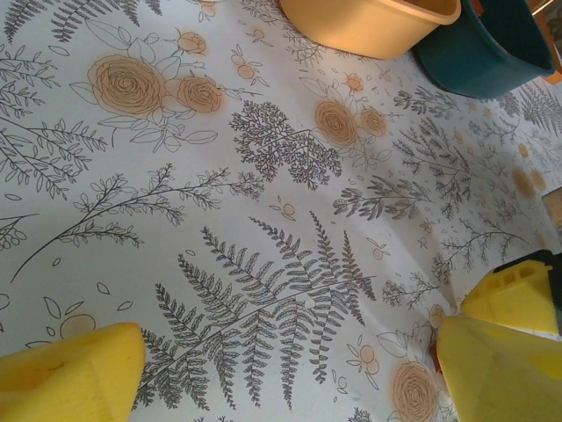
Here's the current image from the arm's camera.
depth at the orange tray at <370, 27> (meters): 0.264
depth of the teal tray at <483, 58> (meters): 0.308
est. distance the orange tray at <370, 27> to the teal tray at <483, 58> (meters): 0.123
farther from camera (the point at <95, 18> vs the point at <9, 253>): point at <95, 18>
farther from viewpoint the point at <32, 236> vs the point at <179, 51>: point at <179, 51>
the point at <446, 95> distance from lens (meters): 0.365
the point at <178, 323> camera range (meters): 0.162
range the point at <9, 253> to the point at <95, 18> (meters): 0.139
